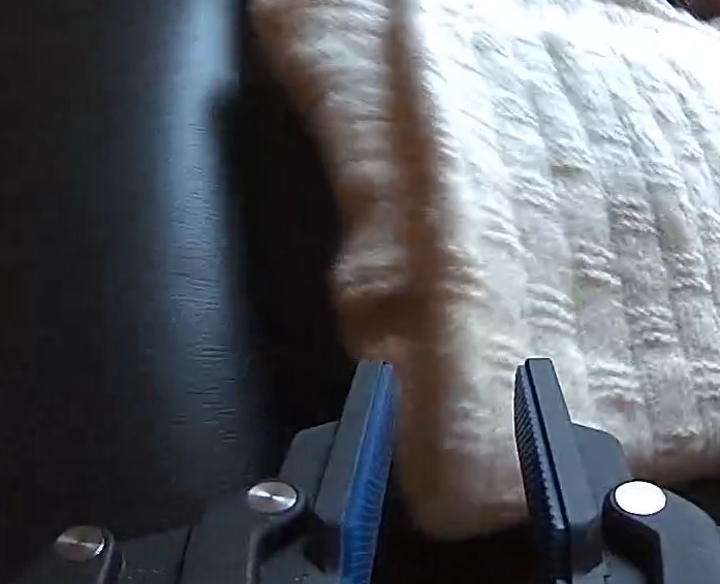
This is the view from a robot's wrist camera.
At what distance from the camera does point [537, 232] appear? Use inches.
6.9 in
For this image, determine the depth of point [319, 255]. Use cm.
20.0 cm
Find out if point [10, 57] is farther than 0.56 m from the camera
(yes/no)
no
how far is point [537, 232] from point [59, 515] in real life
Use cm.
15.0 cm
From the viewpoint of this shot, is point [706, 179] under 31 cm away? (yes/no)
yes
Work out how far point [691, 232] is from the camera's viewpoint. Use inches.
7.4 in
